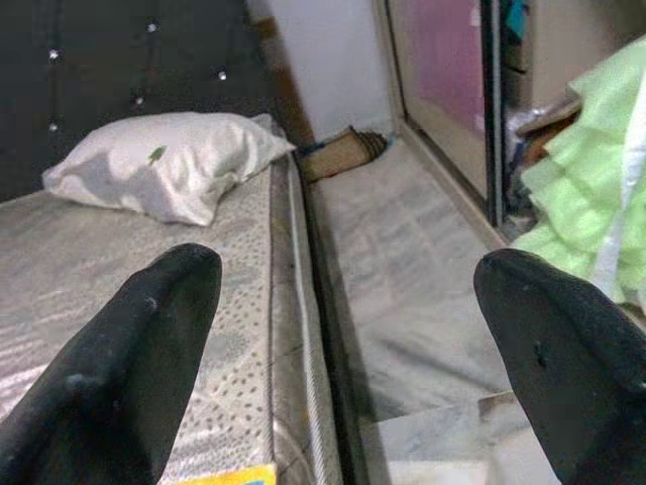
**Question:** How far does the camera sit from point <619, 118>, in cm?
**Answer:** 57.8

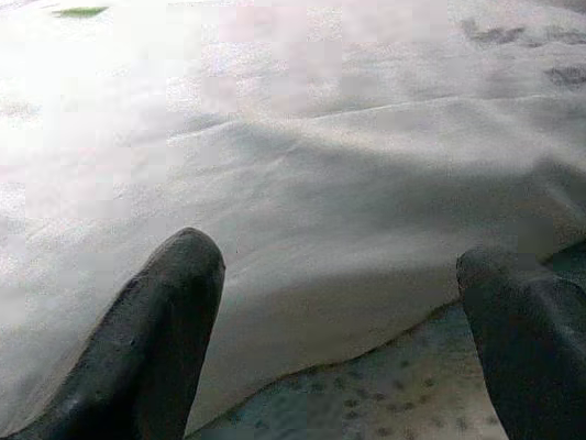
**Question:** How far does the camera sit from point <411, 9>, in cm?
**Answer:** 29.6

